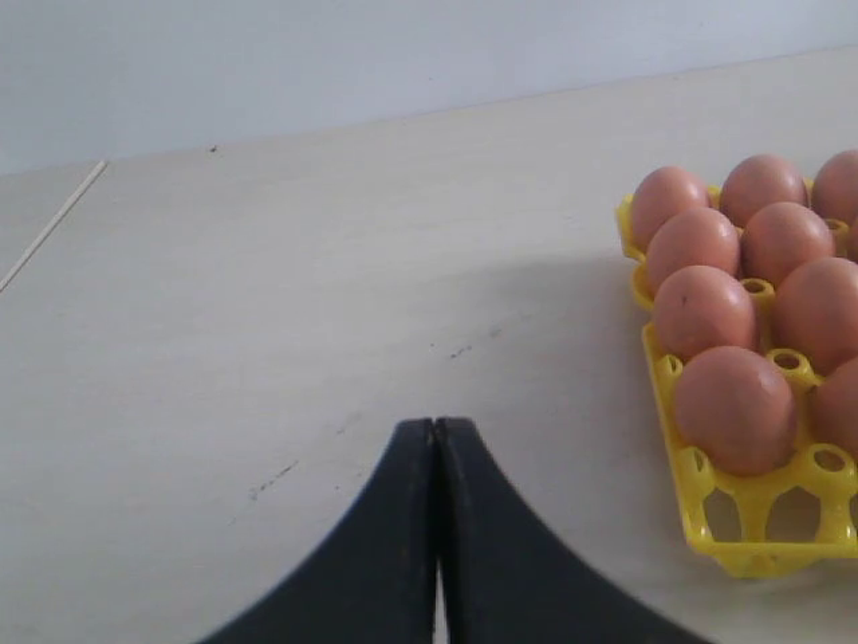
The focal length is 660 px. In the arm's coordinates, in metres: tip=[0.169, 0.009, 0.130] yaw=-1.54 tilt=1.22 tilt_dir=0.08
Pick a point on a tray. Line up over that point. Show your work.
Tray: pixel (751, 538)
Where the gripper would land: below the picture
Gap right in the picture ≈ 0.099 m
Gap up in the picture ≈ 0.054 m
Picture right, in the arm's axes = (cos(yaw), sin(yaw)) = (cos(-1.54), sin(-1.54)) = (0.031, -1.000)
Picture up, in the arm's axes = (-sin(yaw), cos(yaw)) = (1.000, 0.031)
Move = gap right × picture right + gap up × picture up = 0.099 × (0.031, -1.000) + 0.054 × (1.000, 0.031) = (0.057, -0.097) m
New position = tip + move = (0.169, 0.009) + (0.057, -0.097) = (0.226, -0.088) m
Distance to move = √(0.057² + (-0.097)²) = 0.113 m
Already lined up (within 0.02 m)? 0.113 ≥ 0.02, so no
